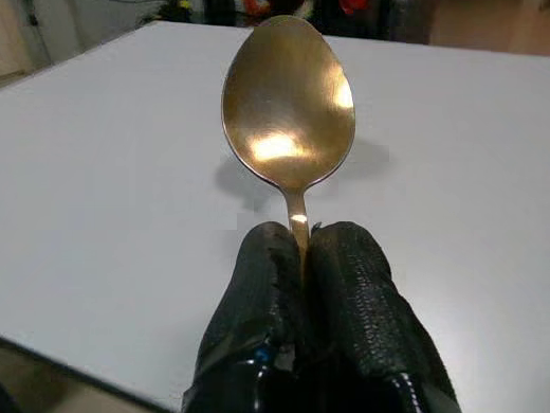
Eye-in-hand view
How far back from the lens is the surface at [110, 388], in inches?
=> 8.7
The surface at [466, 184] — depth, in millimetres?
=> 355
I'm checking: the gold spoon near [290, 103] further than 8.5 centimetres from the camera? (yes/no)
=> yes
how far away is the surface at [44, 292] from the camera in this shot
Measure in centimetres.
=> 28.0
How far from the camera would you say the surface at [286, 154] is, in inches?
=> 5.0
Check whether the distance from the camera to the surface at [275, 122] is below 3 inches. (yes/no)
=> no
